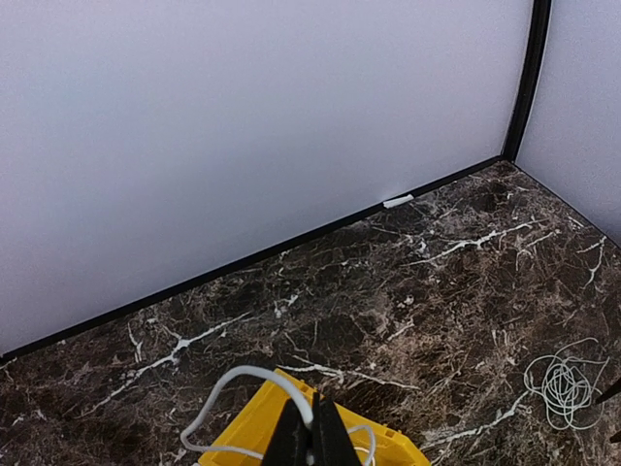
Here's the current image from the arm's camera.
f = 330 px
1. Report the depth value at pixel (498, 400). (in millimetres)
313
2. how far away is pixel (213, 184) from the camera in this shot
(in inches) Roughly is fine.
17
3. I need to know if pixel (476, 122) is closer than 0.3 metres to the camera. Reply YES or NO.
NO.
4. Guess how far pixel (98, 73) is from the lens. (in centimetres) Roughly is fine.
27
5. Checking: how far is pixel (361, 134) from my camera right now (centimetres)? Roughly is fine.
49
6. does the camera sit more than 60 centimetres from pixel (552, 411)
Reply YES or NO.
NO.
